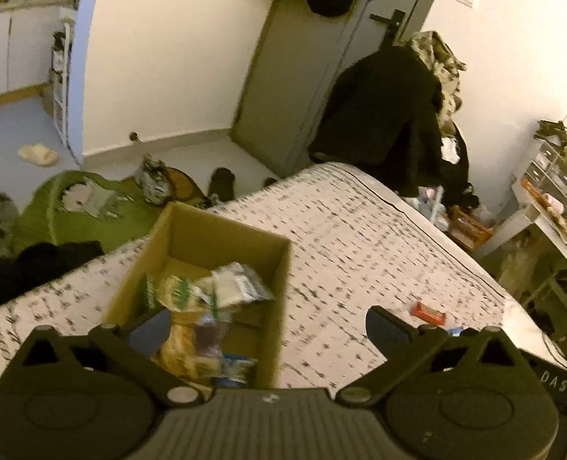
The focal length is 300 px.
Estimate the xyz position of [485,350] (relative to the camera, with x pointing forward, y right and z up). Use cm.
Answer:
(7.3, 6.5, -3.8)

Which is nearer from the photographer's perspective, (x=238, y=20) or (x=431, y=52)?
(x=431, y=52)

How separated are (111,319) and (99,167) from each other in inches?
47.04

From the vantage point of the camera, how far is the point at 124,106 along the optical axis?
1.074m

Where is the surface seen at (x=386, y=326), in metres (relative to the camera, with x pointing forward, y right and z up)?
(0.113, 0.043, -0.040)

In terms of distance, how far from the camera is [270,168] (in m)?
1.611

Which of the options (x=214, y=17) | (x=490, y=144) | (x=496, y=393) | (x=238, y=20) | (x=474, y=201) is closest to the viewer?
(x=496, y=393)

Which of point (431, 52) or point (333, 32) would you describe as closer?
point (431, 52)

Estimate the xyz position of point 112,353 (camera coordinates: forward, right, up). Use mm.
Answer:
(69, -49, -35)

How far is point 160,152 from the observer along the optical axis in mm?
1361

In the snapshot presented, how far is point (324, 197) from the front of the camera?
2.040 feet

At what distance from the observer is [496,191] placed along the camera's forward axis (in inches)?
36.82

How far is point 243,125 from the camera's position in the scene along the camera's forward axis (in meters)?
1.647

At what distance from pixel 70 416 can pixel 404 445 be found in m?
0.068

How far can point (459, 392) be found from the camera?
0.175 feet

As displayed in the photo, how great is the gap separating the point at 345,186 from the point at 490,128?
0.736 metres

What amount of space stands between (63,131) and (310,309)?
1443 millimetres

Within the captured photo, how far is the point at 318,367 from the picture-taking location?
0.337 meters

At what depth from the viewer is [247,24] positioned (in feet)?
4.067

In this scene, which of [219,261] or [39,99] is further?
[39,99]

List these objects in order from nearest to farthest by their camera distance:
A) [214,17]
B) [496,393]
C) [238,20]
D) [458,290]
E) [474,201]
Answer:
[496,393], [458,290], [474,201], [214,17], [238,20]

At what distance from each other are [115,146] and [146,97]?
0.868 ft

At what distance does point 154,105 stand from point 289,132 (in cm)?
69.0
